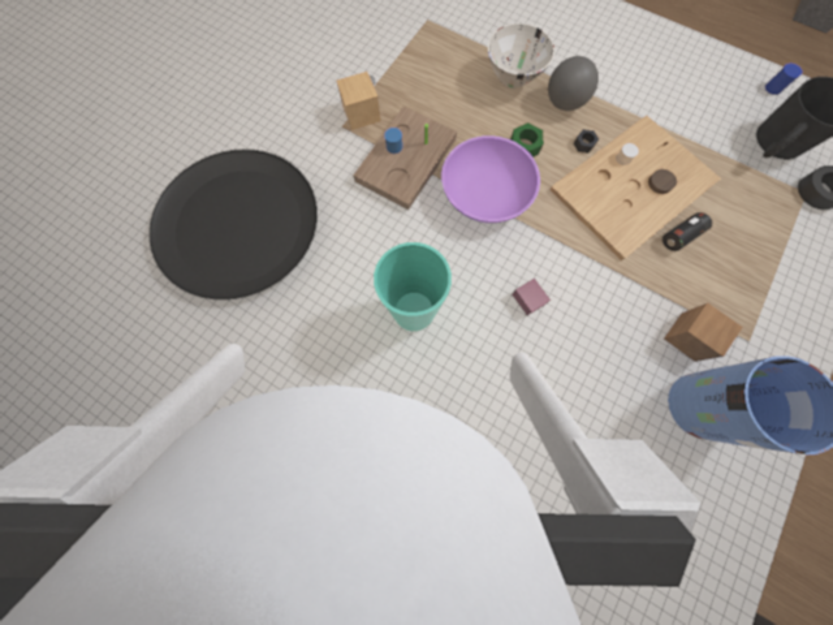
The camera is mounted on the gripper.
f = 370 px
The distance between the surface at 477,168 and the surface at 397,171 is 104 mm.
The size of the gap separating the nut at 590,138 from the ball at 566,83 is 28 mm.
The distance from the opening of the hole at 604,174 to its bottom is 7 mm.
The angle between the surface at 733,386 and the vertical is 2 degrees.
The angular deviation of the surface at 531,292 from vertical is 90 degrees.
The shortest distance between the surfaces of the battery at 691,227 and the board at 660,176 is 8 mm.
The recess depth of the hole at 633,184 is 4 mm.
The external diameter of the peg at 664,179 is 31 mm.
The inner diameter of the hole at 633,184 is 17 mm.
